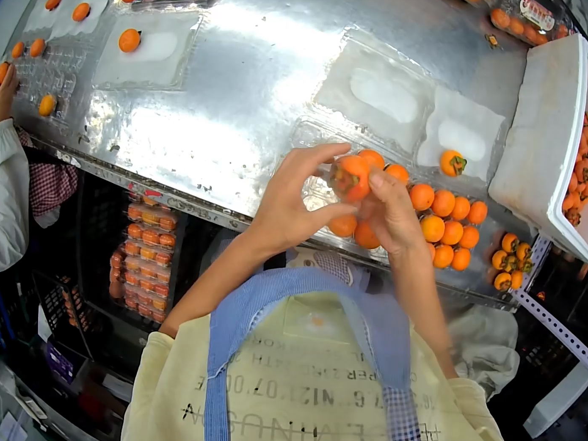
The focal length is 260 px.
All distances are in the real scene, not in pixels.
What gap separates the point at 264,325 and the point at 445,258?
15.53 inches

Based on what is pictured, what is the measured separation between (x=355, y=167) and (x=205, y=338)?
0.233m

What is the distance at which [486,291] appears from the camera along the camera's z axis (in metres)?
0.529

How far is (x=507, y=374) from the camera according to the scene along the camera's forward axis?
53.9 centimetres

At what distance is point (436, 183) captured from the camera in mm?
441

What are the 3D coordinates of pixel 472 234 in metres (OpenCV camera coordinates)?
(0.364, 0.027, 0.446)

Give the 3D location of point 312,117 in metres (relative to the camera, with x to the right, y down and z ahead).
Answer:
(0.028, -0.168, 0.403)

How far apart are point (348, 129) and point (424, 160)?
14.2 cm

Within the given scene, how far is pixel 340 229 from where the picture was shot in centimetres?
42.1

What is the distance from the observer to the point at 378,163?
1.299 feet

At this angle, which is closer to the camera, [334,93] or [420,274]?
[420,274]

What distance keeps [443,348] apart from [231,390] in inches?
12.13

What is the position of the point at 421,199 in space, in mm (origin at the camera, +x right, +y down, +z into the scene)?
(210, -35, 394)

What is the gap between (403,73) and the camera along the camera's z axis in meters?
0.381

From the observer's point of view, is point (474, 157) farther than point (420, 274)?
Yes

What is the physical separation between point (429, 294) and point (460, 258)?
22.2 cm

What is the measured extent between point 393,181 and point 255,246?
0.554 feet

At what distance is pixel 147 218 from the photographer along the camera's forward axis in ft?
1.822

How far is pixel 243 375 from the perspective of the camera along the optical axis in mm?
175

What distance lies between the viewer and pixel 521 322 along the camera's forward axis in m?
0.868
